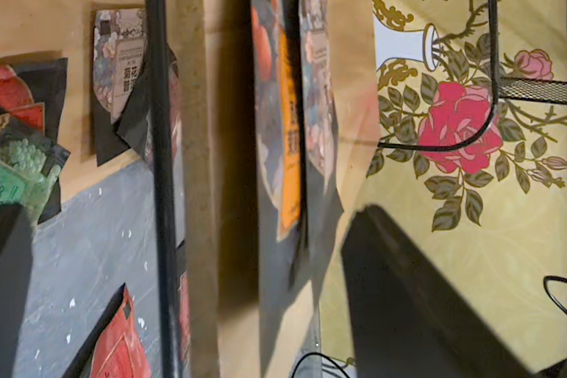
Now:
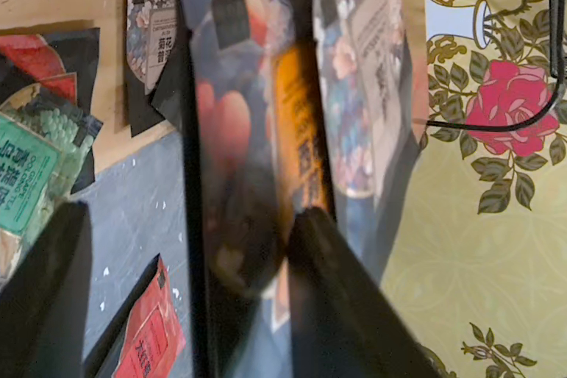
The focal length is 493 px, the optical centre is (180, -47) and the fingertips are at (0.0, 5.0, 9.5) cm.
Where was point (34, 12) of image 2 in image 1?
[4, 44]
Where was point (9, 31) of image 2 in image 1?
out of view
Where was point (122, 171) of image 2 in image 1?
[88, 200]
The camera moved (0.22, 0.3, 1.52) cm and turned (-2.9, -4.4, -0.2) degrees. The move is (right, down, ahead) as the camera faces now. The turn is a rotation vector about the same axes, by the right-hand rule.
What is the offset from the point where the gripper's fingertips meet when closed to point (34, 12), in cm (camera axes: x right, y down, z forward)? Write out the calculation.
In image 1: (4, 44)
Lens distortion: small, but non-square pixels can throw off triangulation
Depth ≈ 24.2 cm
Right of the camera ≈ -7.1 cm
Down from the camera ≈ 2.7 cm
Offset = (right, down, depth) - fingertips = (-7.1, 2.7, 24.2) - (0.0, 5.0, 9.5) = (-7.1, -2.3, 14.7) cm
Between the fingers? no
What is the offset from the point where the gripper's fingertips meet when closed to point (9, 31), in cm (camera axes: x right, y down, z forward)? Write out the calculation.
In image 1: out of view, so can't triangulate
Depth ≈ 22.9 cm
Right of the camera ≈ -7.9 cm
Down from the camera ≈ 3.4 cm
Offset = (right, down, depth) - fingertips = (-7.9, 3.4, 22.9) - (0.0, 5.0, 9.5) = (-7.9, -1.6, 13.4) cm
Between the fingers? no
